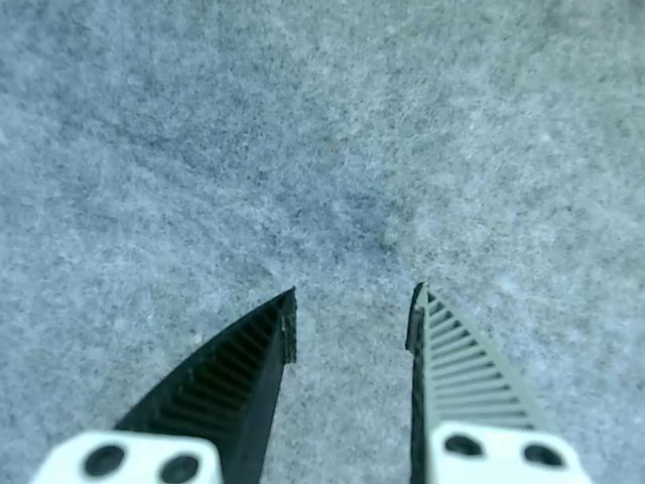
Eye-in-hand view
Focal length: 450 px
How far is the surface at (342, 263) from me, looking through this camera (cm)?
about 13.4 centimeters

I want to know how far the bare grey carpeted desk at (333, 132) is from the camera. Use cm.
about 13.0 centimeters

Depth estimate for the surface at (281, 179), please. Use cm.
about 13.1 centimeters

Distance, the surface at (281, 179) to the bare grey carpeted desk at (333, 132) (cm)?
about 2.0 centimeters

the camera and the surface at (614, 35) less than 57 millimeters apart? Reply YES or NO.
NO

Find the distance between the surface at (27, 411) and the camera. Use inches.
about 5.4 inches

